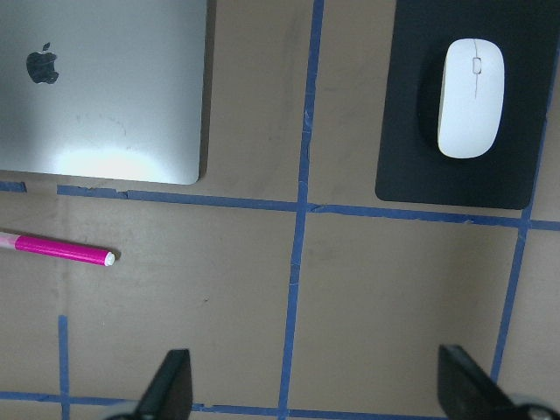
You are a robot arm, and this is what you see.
**can u tell if the white mouse is left or right of gripper**
The answer is right.

**In the hand cam, gripper up or down to aim squarely at the white mouse?**
Camera frame says up.

**How far away along the pointing direction is the white mouse from the gripper fingertips? Give it in inches.**
Roughly 9.4 inches.

